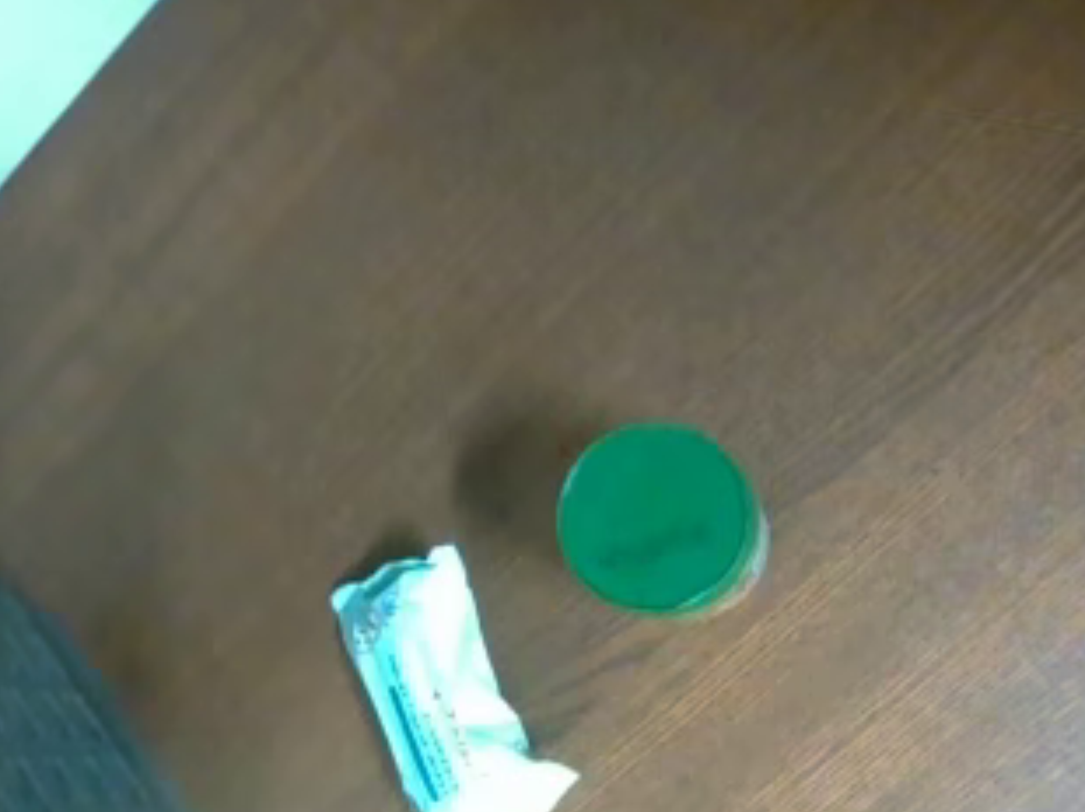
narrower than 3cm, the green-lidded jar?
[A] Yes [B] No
B
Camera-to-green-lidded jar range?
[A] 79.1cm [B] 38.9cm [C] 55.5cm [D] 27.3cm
B
